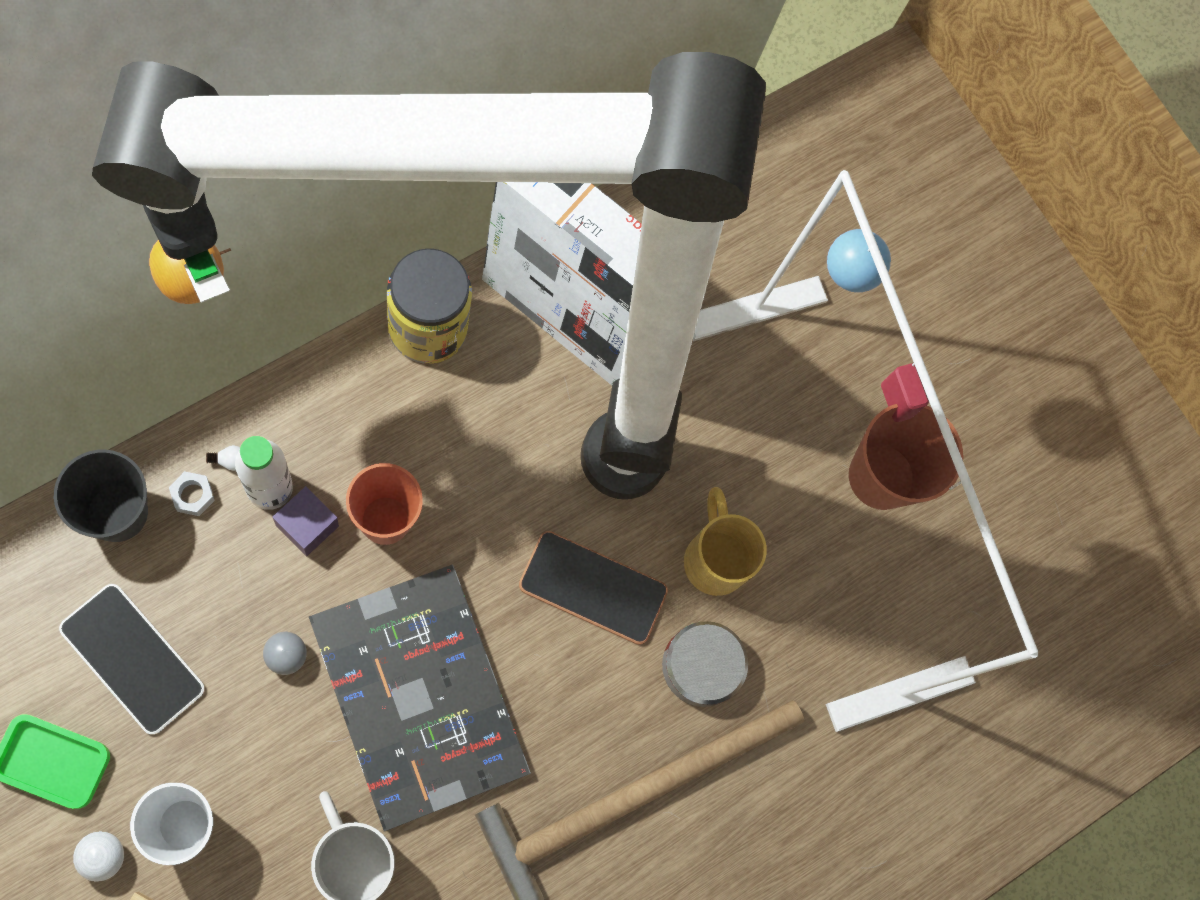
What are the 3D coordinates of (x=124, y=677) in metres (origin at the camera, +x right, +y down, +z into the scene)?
(-0.470, 0.225, 1.527)

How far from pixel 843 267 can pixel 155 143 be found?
2.020ft

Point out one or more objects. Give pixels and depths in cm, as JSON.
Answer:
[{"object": "cup", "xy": [903, 461], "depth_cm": 144.3}, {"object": "cube", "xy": [305, 521], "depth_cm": 155.0}]

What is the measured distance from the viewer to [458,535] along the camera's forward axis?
1.611m

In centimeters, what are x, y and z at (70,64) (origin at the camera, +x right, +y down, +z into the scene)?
(-43.7, -31.8, 127.5)

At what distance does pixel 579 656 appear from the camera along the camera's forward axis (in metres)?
1.596

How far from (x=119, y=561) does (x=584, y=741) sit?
1.657 feet

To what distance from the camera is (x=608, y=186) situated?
173.0 cm

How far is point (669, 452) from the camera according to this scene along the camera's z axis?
1506 millimetres

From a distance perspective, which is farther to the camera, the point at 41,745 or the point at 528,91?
the point at 528,91

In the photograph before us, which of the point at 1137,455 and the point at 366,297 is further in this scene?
the point at 366,297

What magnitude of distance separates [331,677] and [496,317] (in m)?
0.423

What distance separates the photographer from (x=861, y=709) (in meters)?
1.606

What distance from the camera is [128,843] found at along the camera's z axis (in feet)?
4.912

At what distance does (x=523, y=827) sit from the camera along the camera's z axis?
1547mm

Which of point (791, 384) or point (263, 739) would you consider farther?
point (791, 384)

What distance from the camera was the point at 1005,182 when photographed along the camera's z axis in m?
1.793

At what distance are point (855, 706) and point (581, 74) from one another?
849mm
